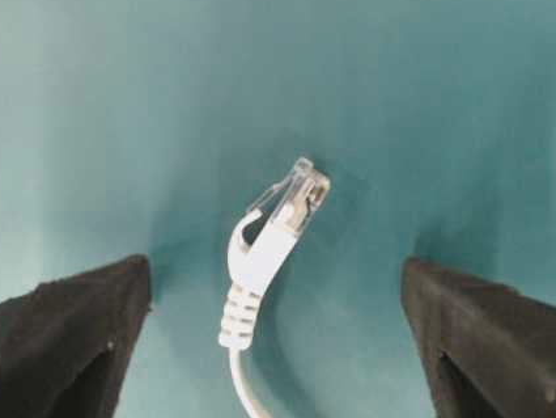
Estimate the camera's range to the point at (552, 197).
0.166 m

Give the depth of the point at (84, 63) relative to the camera.
0.170 m

how far away is the point at (279, 292) from the camera in this shot
0.171 m

Say whether the point at (3, 167) is located less than 0.09 m from the camera that shot this.
no

Please compute the straight-line distance between the point at (110, 121) and the point at (537, 67).
0.085 m

what depth is the point at (110, 121) at
0.172 m

Tell me how far into the scene the point at (537, 67) sits, measured from the camera.
0.165 m

